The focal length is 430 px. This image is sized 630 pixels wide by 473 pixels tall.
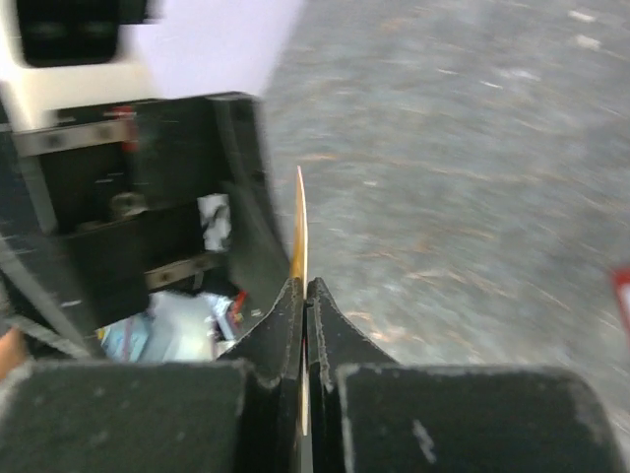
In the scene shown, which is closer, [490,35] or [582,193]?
[582,193]

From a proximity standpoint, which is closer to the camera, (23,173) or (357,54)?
(23,173)

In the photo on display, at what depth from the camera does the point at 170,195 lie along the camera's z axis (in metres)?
0.204

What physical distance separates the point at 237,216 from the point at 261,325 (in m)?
0.121

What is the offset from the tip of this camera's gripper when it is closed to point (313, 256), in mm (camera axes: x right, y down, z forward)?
(1, 7, 356)

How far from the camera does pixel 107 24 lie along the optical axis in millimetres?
172

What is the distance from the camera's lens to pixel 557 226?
0.971 feet

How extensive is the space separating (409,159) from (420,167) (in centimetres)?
2.0

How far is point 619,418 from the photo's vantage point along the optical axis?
0.242m

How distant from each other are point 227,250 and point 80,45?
11.6cm

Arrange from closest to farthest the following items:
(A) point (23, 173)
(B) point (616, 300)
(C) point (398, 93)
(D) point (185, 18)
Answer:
1. (A) point (23, 173)
2. (B) point (616, 300)
3. (C) point (398, 93)
4. (D) point (185, 18)

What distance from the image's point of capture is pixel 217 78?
2.533 ft

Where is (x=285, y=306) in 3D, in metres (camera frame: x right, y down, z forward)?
(-0.008, 0.019, 0.112)

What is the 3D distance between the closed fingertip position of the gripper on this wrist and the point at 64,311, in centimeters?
8.5

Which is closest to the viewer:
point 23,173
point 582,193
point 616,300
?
point 23,173

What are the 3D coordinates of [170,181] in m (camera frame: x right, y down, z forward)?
(-0.069, -0.026, 0.203)

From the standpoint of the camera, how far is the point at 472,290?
0.334m

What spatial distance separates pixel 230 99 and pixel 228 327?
0.469 meters

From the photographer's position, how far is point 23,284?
0.152 m

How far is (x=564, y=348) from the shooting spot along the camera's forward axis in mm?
273

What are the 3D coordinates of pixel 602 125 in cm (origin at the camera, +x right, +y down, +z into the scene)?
(19.6, -7.5, 29.0)

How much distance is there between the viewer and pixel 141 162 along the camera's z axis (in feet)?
0.631

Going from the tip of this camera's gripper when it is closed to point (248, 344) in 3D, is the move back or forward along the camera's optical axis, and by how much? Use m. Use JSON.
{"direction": "back", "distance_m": 0.061}

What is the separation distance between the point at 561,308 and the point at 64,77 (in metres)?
0.310

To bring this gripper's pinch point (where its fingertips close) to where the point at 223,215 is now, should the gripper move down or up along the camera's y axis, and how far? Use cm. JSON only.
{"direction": "up", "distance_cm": 2.9}

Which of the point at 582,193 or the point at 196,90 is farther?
the point at 196,90

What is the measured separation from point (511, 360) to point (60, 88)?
0.311 metres
